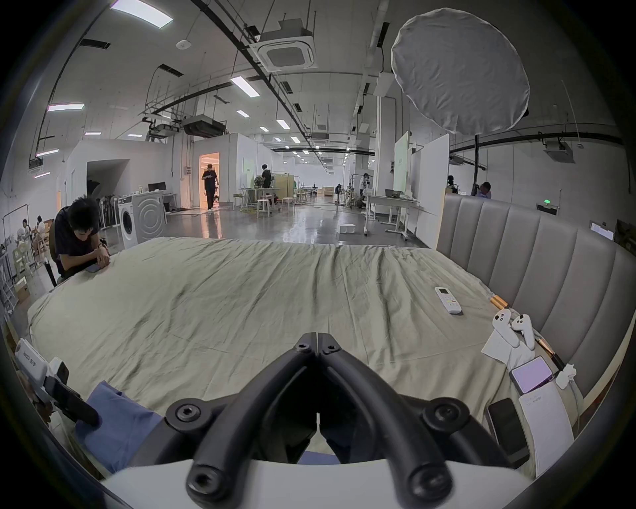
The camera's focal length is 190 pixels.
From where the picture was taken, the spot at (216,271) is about 63.8 cm away.
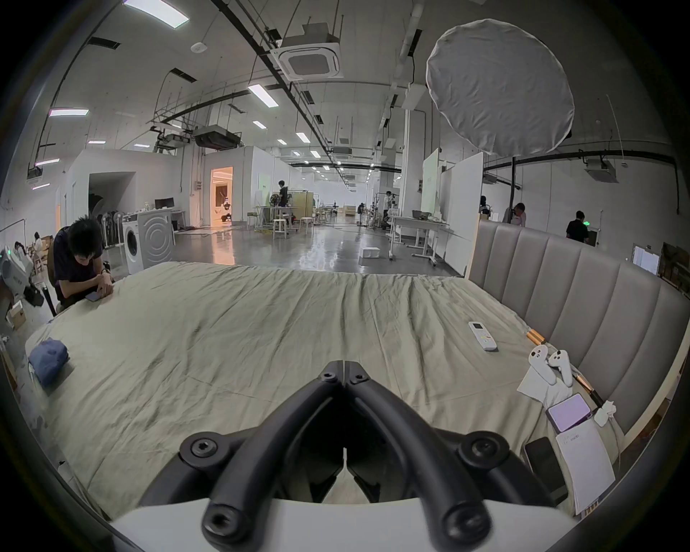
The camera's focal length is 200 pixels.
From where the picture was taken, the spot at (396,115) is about 525.4 cm away.
